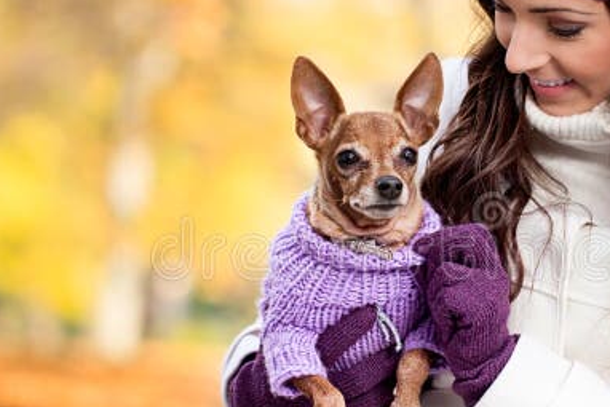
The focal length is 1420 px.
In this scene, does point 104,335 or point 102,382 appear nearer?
point 102,382

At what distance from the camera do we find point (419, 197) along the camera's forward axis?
2980mm

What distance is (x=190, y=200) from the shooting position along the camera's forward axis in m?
22.4

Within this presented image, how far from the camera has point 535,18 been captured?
2.82m

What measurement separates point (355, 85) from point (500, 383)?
1817cm

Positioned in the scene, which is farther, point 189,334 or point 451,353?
point 189,334

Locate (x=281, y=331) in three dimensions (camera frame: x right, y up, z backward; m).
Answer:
(-0.05, -0.25, -2.81)

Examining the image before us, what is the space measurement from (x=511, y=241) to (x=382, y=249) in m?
0.29

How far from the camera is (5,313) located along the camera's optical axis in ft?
118

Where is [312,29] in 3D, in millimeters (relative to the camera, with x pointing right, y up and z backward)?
(106, 2474, -20325)

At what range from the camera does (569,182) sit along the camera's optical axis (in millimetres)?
3029

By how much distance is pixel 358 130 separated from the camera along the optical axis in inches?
118

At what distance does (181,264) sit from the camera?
3474mm

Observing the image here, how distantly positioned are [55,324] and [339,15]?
66.0 feet

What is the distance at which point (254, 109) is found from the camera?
69.0 feet

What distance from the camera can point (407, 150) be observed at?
9.74ft

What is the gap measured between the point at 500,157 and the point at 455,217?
7.1 inches

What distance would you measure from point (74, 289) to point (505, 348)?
23.6 meters

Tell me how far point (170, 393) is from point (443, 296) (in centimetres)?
1309

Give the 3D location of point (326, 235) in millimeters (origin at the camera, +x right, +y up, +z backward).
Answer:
(44, -65, -2910)

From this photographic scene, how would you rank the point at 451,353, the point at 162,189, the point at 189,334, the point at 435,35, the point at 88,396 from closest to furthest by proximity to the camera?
the point at 451,353 < the point at 88,396 < the point at 435,35 < the point at 162,189 < the point at 189,334

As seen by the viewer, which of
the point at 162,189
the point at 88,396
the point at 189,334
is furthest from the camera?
the point at 189,334

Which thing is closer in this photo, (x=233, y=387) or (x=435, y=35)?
(x=233, y=387)
